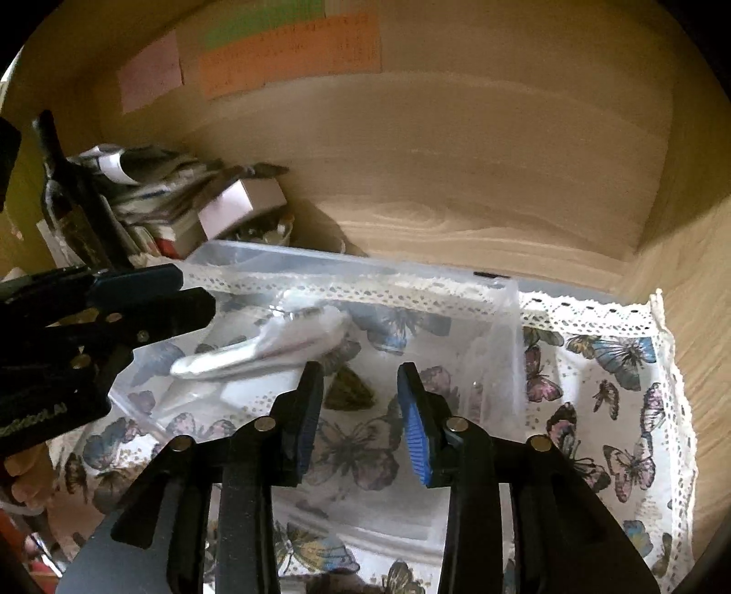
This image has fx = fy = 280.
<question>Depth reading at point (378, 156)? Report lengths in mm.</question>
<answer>The distance from the camera to point (378, 156) is 252mm.</answer>
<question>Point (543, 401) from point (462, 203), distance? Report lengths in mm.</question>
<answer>Between point (543, 401) and point (462, 203), the distance is 202mm.</answer>
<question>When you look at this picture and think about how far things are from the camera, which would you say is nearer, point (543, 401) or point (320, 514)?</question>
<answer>Of point (543, 401) and point (320, 514), the lower depth value goes to point (320, 514).</answer>
